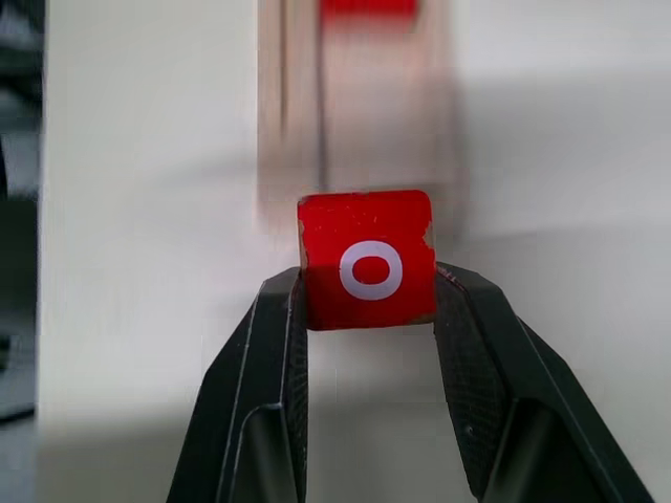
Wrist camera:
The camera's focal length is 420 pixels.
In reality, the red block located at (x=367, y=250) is 3.1 cm wide.
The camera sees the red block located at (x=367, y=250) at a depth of 9.6 cm.
